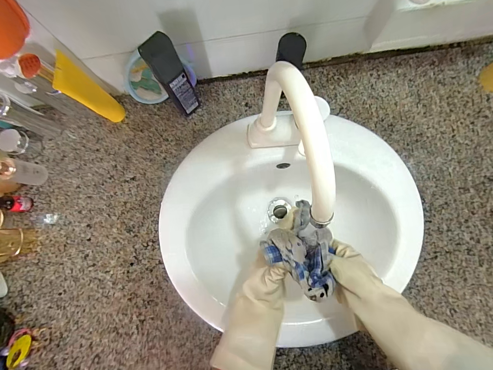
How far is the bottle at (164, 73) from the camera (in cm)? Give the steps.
Endpoints: (148, 37), (197, 109)
Physical size ≈ 14.9 cm
Size in pixels = sqrt((197 - 148)^2 + (109 - 37)^2) = 87 px
Focal length ≈ 260 px
Depth = focal length * physical size / size in pixels = 260 * 14.9 / 87 = 44.5 cm
